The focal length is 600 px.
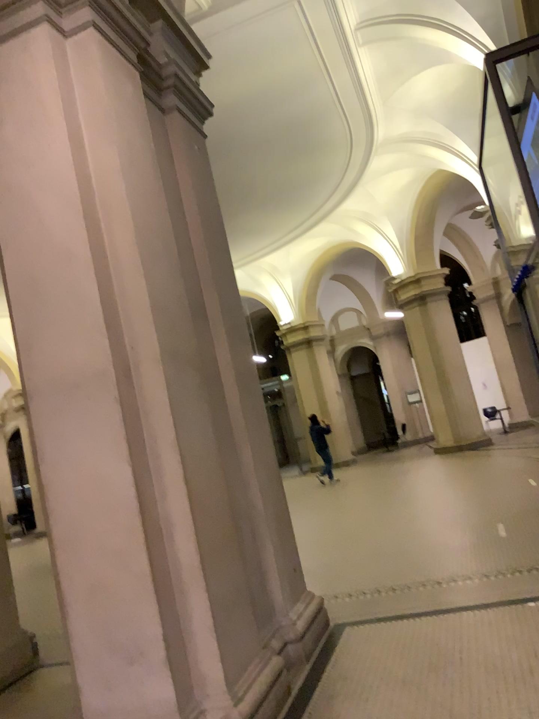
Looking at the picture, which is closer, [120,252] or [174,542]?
[174,542]

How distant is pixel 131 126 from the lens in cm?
355

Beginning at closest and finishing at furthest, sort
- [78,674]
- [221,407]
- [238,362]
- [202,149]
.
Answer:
[78,674], [221,407], [238,362], [202,149]

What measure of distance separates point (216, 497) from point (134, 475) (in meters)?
0.56

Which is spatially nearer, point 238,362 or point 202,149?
point 238,362

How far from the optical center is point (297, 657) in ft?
11.7

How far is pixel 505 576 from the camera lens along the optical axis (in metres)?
4.69

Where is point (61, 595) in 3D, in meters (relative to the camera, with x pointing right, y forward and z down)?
(-1.06, 3.07, 1.25)

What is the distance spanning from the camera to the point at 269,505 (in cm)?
427

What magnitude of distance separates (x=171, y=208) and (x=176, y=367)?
1.17 meters

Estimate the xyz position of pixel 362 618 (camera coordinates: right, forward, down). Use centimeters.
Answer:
(69, 439, 195)

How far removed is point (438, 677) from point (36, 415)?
2574mm

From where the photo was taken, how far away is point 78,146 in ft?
10.7

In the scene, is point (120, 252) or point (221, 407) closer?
point (120, 252)

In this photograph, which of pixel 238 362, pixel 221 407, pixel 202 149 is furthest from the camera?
pixel 202 149

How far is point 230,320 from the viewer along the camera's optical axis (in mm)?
4375

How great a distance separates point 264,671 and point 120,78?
342 centimetres

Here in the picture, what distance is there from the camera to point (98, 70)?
3.38 metres

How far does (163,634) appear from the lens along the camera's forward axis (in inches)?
117

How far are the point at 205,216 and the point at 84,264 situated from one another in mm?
1482

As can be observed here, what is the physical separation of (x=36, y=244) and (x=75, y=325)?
0.52 metres

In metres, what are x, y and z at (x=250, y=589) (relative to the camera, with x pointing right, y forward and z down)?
(-0.11, 3.55, 1.41)

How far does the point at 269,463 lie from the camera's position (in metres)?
4.41
